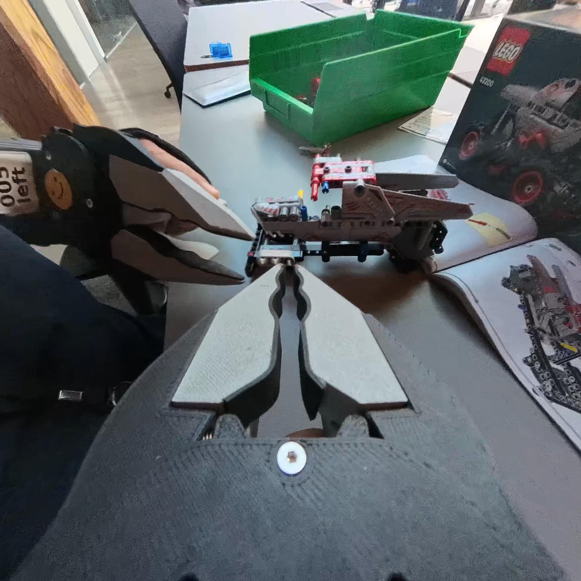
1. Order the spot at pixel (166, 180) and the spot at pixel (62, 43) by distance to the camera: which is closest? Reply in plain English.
Should be the spot at pixel (166, 180).
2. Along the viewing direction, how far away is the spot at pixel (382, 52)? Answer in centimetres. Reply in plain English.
Looks like 32.0 cm.
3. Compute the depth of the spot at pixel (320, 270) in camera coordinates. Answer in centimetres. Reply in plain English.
Estimated at 24.7 cm.
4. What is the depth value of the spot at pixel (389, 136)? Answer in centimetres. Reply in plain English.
Close to 39.8 cm.
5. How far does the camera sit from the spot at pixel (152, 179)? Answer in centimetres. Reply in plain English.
Looks like 14.3 cm.
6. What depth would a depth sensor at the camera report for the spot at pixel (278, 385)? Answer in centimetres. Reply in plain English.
Around 7.9 cm.
